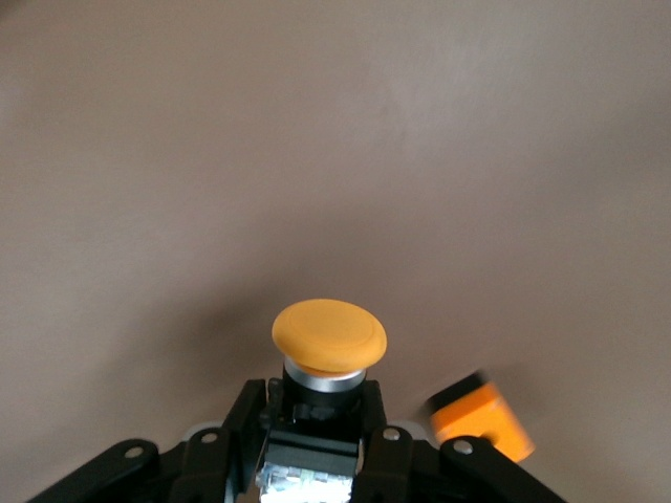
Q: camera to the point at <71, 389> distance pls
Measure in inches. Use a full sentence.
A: The distance from the camera to the point at <71, 389> is 19.4 inches.
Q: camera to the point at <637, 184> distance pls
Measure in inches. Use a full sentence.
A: The distance from the camera to the point at <637, 184> is 16.7 inches.
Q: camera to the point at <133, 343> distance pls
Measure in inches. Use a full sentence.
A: The distance from the camera to the point at <133, 343> is 18.9 inches.
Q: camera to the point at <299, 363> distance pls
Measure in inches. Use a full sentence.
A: The distance from the camera to the point at <299, 363> is 5.1 inches.
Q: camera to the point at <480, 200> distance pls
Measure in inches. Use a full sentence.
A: The distance from the camera to the point at <480, 200> is 17.0 inches.
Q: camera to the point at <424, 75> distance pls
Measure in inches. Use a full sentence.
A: The distance from the camera to the point at <424, 75> is 16.1 inches.
